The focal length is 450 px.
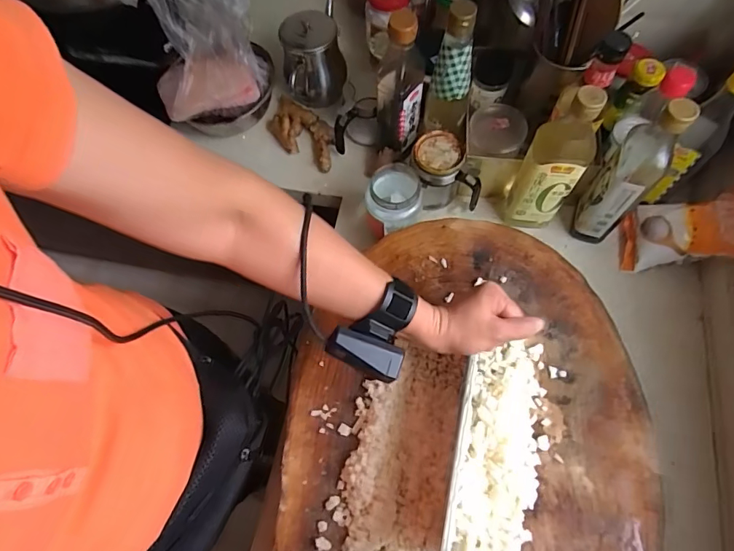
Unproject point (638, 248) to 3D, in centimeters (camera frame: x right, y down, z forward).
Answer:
(39.8, -4.0, 65.4)

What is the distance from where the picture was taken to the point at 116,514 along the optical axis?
0.340 metres

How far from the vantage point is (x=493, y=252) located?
57.3cm

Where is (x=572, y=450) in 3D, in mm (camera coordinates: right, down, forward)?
(221, 188, 480)

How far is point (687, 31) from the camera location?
64.3cm

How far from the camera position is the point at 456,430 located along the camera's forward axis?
0.471 metres

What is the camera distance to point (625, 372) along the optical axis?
510 millimetres

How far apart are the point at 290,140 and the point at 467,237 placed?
0.342 metres

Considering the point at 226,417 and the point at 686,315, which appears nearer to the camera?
the point at 226,417

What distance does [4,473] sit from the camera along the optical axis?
0.210m

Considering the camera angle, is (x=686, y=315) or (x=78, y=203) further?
(x=686, y=315)

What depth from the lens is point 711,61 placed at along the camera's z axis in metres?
0.606

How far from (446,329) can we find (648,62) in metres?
0.452

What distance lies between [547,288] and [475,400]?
17.0 cm

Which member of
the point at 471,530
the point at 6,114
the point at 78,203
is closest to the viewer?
the point at 6,114

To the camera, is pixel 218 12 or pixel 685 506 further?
pixel 218 12

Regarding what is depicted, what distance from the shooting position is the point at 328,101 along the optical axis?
0.777 metres

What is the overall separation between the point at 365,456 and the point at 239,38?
0.581 m

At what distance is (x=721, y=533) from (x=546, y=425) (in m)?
0.260

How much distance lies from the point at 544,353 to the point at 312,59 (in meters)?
0.555

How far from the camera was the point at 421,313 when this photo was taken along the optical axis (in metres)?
0.421

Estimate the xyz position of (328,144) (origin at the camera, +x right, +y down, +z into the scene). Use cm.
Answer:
(-6.5, -22.1, 75.4)

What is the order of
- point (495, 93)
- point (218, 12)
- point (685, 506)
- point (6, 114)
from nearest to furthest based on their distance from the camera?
point (6, 114)
point (685, 506)
point (218, 12)
point (495, 93)
